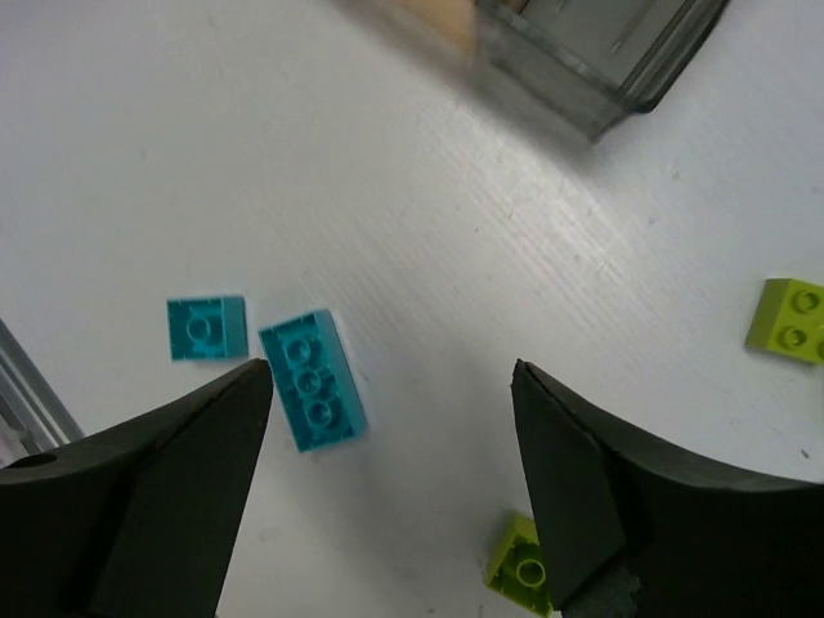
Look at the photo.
If a spotlight sweeping sideways lit the lime brick located at (x=522, y=567) first and then the long cyan brick located at (x=312, y=379), which way was it moving, left or right?
left

To shift the view from the long cyan brick located at (x=312, y=379) toward the lime brick located at (x=522, y=567), should the camera pan right or left?
right

